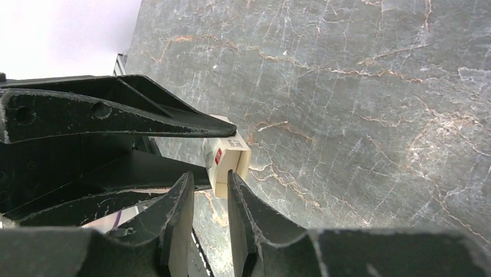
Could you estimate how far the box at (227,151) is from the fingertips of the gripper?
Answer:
0.017 meters
